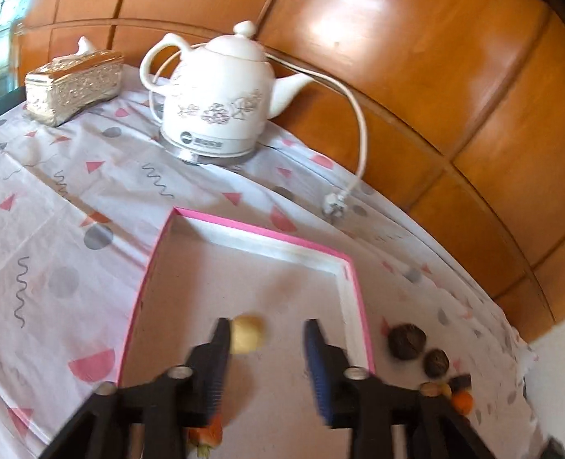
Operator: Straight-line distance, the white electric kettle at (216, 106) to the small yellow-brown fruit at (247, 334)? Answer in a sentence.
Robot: A string stretched from the white electric kettle at (216, 106) to the small yellow-brown fruit at (247, 334) would measure 0.248 metres.
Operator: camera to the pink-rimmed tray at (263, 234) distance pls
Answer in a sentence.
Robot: The pink-rimmed tray at (263, 234) has a depth from the camera of 0.233 metres.
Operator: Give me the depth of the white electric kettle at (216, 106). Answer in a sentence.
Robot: From where the picture was taken, the white electric kettle at (216, 106) is about 0.264 metres away.
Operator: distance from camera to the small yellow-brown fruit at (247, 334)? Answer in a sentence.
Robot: The camera sees the small yellow-brown fruit at (247, 334) at a depth of 0.175 metres.
